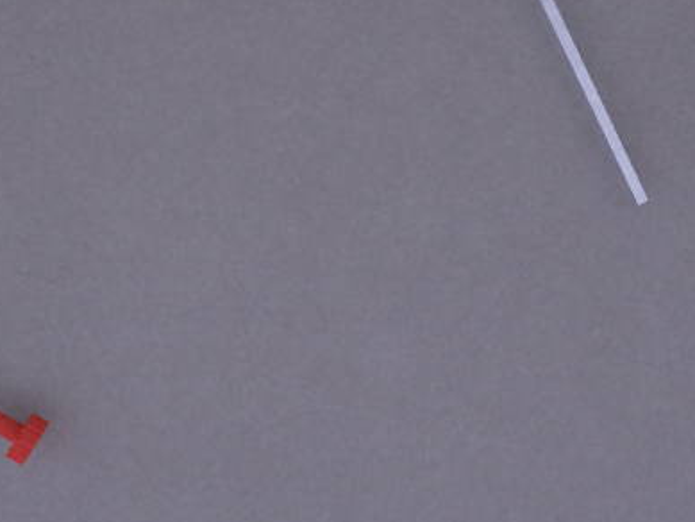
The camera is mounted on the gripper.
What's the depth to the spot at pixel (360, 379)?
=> From where the picture was taken, the spot at pixel (360, 379) is about 28.2 cm away.
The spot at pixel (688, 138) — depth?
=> The range from the camera to the spot at pixel (688, 138) is 26.3 cm.
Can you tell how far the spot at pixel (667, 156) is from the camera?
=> The camera is separated from the spot at pixel (667, 156) by 26.5 cm.
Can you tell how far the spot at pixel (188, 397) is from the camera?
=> In this image, the depth of the spot at pixel (188, 397) is roughly 28.1 cm.
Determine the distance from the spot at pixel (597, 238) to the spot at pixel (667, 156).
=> The distance separating the spot at pixel (597, 238) and the spot at pixel (667, 156) is roughly 2.9 cm.
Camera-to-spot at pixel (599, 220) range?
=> In camera coordinates, the spot at pixel (599, 220) has a depth of 27.0 cm.
